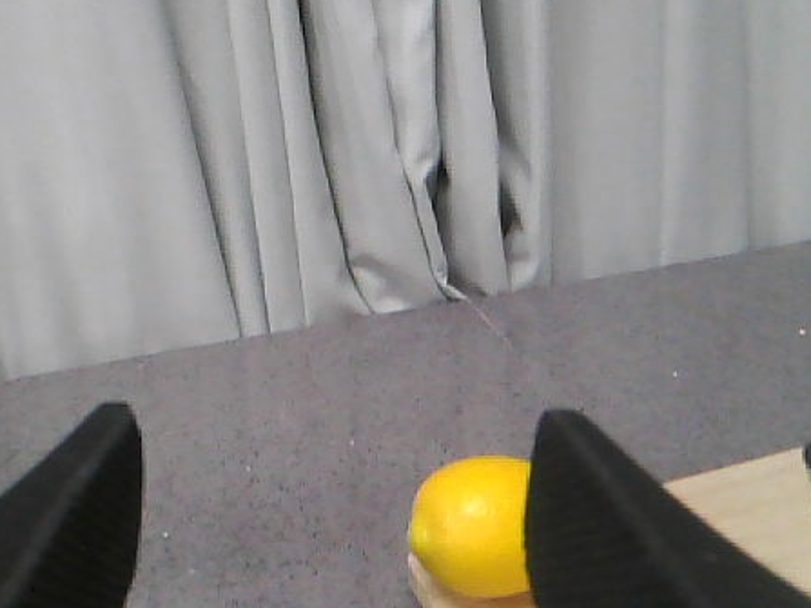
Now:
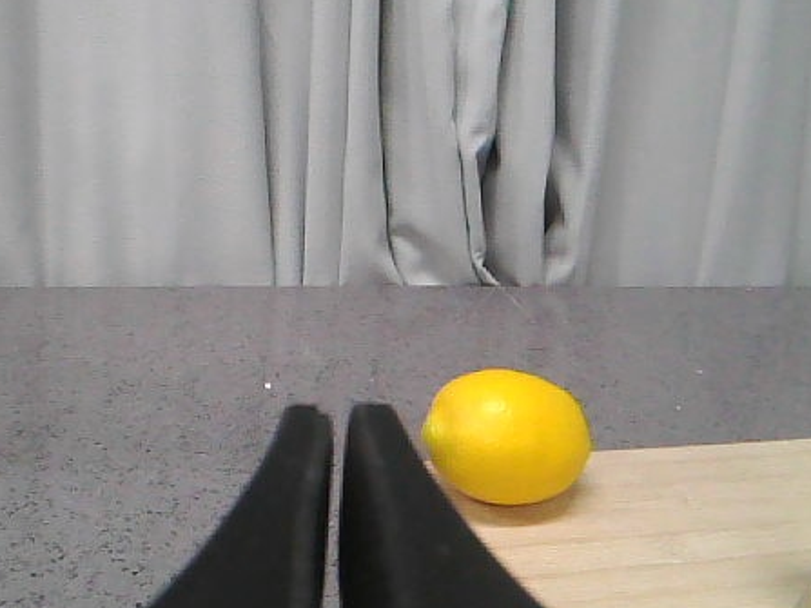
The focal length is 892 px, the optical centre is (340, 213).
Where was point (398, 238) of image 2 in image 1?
[358, 269]
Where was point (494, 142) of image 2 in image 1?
[441, 161]
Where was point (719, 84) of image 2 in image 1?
[656, 66]
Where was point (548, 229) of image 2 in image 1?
[507, 235]
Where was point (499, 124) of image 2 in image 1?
[443, 144]
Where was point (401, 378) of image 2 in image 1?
[382, 434]
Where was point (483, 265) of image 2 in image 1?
[448, 283]
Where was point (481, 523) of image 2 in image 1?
out of view
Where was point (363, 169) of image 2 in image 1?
[313, 210]
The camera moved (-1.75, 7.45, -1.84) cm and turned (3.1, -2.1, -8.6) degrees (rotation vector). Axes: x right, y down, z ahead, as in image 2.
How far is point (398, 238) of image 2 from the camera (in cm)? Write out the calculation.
Same point in image 1: (358, 269)
Lens distortion: small
Corrected for the turn = (358, 269) rotated by (-3.1, 2.1, 8.6) degrees = (379, 322)
Shift in y = 322 − 238 = 84 px
Pixels from centre = 322 − 213 = 109 px
Depth = (focal length × move down − pixels from centre × move ahead) ÷ shift = (892 × 7.45 − 109 × (-1.84)) ÷ 84 = (6645.4 − (-200.56)) ÷ 84 = 6845.96 ÷ 84 = 81.5 cm
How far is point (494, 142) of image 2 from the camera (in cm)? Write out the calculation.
Same point in image 1: (441, 161)
Lens distortion: small
Corrected for the turn = (441, 161) rotated by (-3.1, 2.1, 8.6) degrees = (477, 227)
Shift in y = 227 − 142 = 85 px
Pixels from centre = 227 − 213 = 14 px
Depth = (focal length × move down − pixels from centre × move ahead) ÷ shift = (892 × 7.45 − 14 × (-1.84)) ÷ 85 = (6645.4 − (-25.76)) ÷ 85 = 6671.16 ÷ 85 = 78.5 cm
